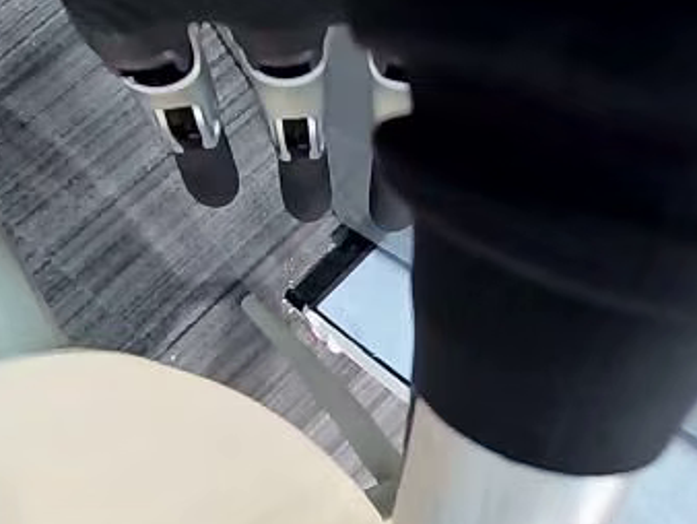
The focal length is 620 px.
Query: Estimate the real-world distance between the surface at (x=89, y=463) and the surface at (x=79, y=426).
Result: Best guess: 1.8 cm.
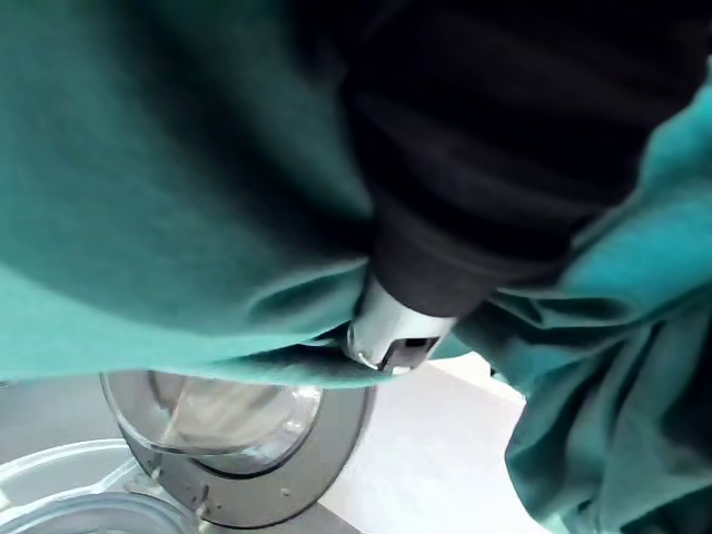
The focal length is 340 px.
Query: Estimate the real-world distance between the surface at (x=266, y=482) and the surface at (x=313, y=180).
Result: Best guess: 43.5 cm.
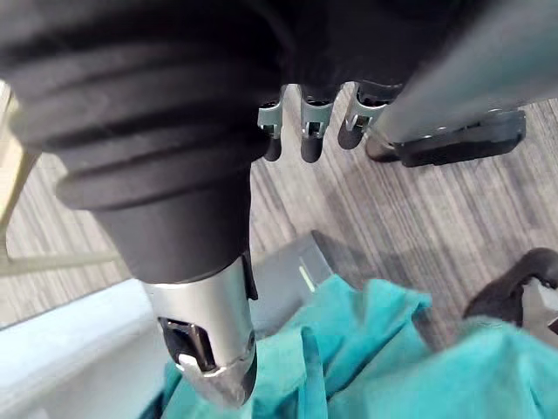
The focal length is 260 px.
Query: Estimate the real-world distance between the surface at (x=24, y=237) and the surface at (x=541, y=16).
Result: Best guess: 141.1 cm.
